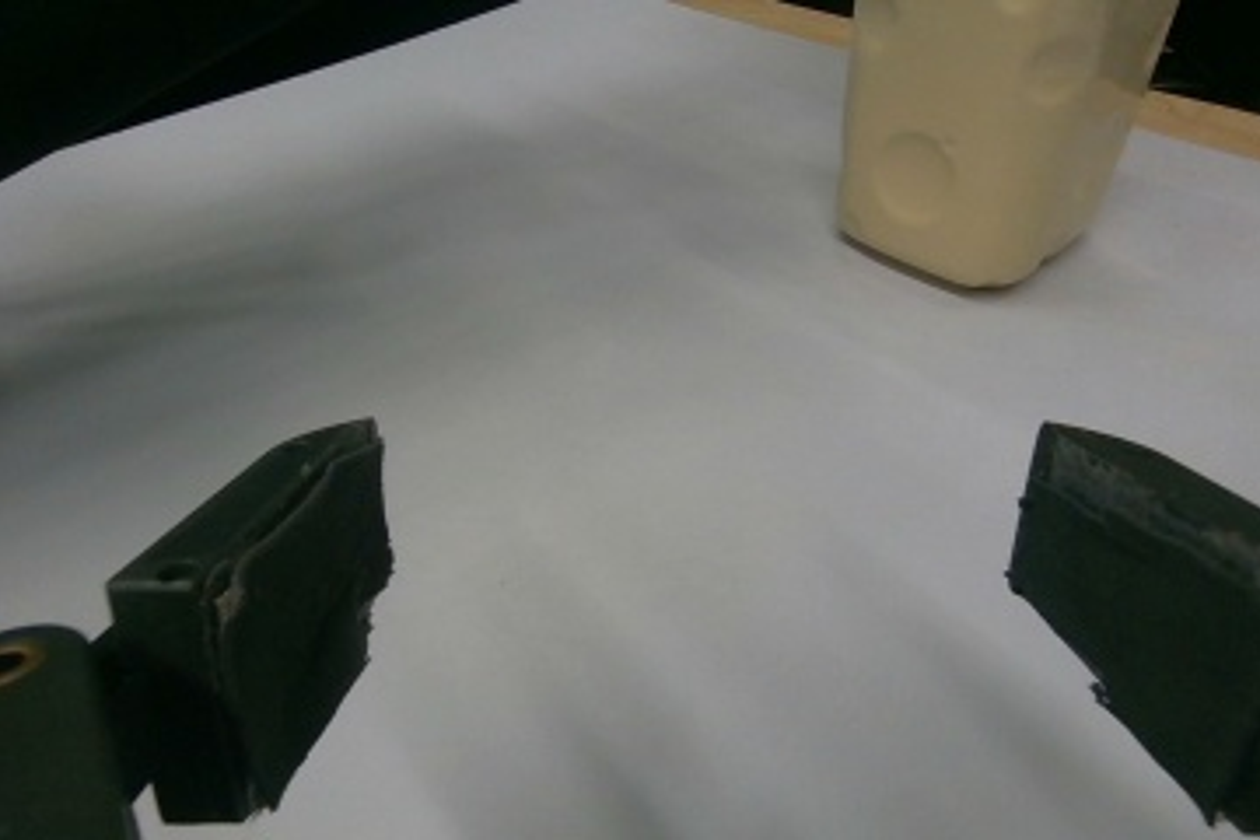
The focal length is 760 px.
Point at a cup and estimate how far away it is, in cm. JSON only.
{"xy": [992, 134], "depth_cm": 23.7}
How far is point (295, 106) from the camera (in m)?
0.484
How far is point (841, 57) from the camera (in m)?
0.459
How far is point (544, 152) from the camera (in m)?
0.404
